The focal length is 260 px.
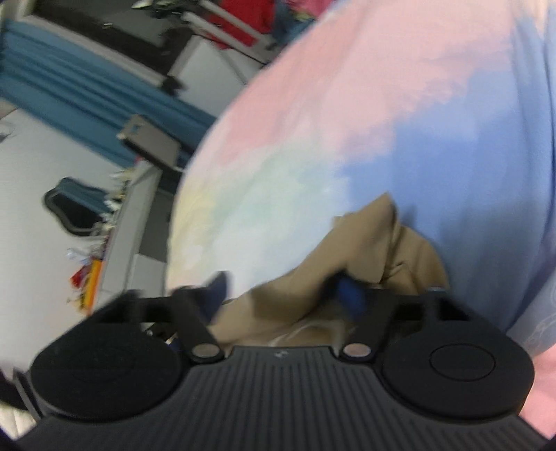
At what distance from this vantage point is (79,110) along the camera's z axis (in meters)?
1.352

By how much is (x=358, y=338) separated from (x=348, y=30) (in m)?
0.356

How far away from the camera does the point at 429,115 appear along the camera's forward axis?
0.156 meters

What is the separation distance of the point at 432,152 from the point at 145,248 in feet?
4.696

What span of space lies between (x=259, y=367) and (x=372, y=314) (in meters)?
0.039

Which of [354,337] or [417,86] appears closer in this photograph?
[354,337]

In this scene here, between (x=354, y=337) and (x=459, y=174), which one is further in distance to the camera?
(x=459, y=174)

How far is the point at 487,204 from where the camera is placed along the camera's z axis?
0.107 metres

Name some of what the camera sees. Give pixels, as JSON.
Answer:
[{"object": "bedspread", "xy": [348, 104]}]

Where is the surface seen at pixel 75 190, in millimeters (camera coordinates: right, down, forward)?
(-1405, -176, 1330)

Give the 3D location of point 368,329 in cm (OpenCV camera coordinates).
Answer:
(2.4, 3.2, 6.5)

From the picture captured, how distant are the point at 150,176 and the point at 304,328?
1532mm

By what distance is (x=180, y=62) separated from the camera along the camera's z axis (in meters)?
1.379

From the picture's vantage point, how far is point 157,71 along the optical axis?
4.751ft

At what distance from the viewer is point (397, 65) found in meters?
0.196

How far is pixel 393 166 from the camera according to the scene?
0.166 m

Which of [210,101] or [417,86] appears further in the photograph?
[210,101]

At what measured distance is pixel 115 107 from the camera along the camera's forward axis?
4.578 ft
